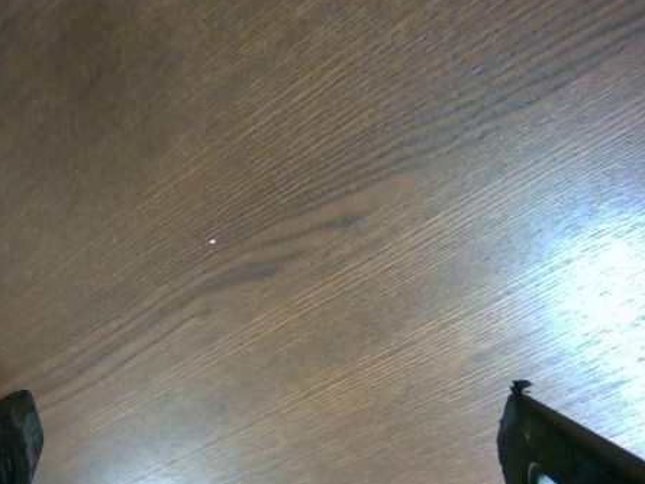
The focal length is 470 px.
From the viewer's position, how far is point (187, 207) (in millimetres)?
242

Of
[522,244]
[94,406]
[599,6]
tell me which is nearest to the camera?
[599,6]

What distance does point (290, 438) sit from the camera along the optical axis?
11.10 inches

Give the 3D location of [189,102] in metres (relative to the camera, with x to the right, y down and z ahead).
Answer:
(-0.066, -0.069, 0.226)

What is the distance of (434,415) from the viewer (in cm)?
27.5

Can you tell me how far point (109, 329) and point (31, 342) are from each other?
5.3 cm

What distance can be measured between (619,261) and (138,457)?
0.972 ft

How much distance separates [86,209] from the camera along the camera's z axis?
0.243 meters

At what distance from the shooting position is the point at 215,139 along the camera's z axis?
0.231 metres

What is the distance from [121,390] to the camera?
27.5cm

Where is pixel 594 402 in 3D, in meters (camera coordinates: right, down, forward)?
(0.146, 0.087, 0.270)

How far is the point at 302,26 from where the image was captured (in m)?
0.216

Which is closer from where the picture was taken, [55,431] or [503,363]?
[503,363]

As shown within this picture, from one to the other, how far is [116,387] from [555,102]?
11.08 inches

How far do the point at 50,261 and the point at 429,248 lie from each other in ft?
0.685

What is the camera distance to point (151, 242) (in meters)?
0.247

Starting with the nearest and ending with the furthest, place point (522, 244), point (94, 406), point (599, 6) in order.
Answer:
point (599, 6), point (522, 244), point (94, 406)

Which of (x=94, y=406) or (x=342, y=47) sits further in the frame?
(x=94, y=406)

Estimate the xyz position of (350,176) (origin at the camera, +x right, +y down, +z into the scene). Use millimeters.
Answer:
(13, -33, 236)

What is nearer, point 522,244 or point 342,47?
point 342,47

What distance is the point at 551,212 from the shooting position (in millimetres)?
240

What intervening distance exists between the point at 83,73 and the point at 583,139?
0.241 m

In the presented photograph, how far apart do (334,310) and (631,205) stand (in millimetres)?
151
